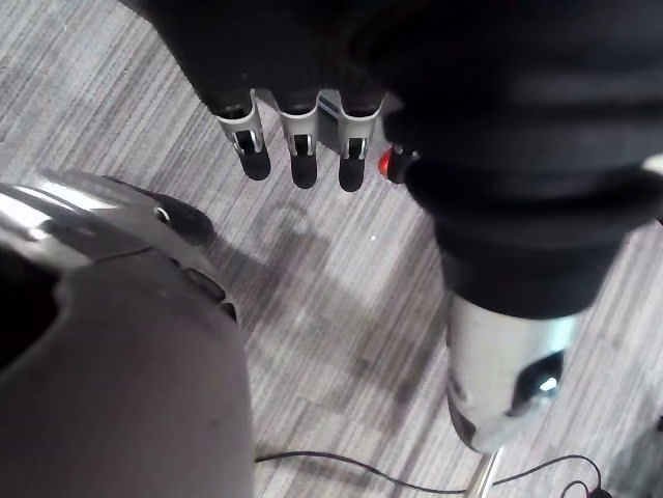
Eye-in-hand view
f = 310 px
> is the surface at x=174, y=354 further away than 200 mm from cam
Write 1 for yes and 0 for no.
0
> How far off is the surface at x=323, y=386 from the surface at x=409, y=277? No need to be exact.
25 cm.
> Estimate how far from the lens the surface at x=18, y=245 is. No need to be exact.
15 cm.
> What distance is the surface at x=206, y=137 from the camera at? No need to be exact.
50 cm.
